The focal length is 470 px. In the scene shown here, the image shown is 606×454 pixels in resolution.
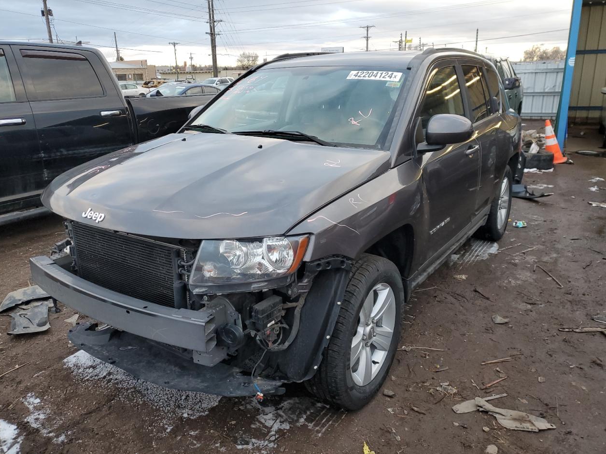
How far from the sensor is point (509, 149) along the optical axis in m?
4.93

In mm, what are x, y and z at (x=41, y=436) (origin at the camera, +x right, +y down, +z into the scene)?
(-1365, 1097, 2478)

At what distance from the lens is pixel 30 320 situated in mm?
3585

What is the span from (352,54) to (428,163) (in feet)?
3.79

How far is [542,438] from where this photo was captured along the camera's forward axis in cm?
250

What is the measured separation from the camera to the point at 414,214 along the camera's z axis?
2852mm

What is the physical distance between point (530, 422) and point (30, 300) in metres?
3.75

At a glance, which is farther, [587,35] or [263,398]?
[587,35]

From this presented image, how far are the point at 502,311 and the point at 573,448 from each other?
1.53 meters

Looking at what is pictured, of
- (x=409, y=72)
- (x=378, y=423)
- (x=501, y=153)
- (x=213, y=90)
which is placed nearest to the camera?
(x=378, y=423)

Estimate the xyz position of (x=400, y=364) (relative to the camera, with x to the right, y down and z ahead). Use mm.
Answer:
(640, 910, 3116)

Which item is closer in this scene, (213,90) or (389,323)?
(389,323)

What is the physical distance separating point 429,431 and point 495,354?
1.00 meters

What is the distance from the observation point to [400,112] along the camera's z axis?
9.65 feet

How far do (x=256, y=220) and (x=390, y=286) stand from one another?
1066 mm

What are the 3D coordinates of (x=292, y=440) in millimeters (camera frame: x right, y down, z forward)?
(-55, 1106, 2447)

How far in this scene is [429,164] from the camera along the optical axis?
308 cm

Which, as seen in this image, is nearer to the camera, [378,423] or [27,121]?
[378,423]

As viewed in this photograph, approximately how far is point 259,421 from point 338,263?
103 cm

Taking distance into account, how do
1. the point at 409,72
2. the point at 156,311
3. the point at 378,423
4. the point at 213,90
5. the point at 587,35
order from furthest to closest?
the point at 213,90 > the point at 587,35 > the point at 409,72 > the point at 378,423 > the point at 156,311

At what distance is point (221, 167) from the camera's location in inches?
99.7

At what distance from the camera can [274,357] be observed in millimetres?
2301

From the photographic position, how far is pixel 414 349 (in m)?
3.30
